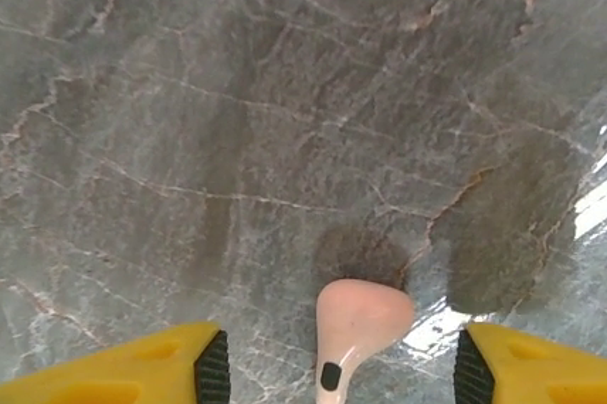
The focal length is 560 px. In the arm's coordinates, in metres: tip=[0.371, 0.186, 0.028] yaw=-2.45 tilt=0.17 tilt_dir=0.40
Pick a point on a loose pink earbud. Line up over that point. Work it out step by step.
Loose pink earbud: pixel (358, 349)
Spot straight below the gripper: (342, 346)
Error right in the picture ≈ 0.003 m
Error up in the picture ≈ 0.002 m
Picture right, in the arm's axes = (cos(yaw), sin(yaw)) = (cos(-2.45), sin(-2.45)) = (-0.770, -0.638)
Picture up, in the arm's axes = (-sin(yaw), cos(yaw)) = (0.638, -0.770)
Move = error right × picture right + error up × picture up = 0.003 × (-0.770, -0.638) + 0.002 × (0.638, -0.770) = (-0.001, -0.003) m
Goal = tip + move = (0.371, 0.186) + (-0.001, -0.003) = (0.370, 0.183) m
Distance to move = √((-0.001)² + (-0.003)²) = 0.003 m
Lined up before moving (within 0.02 m)? 0.003 < 0.02, so yes
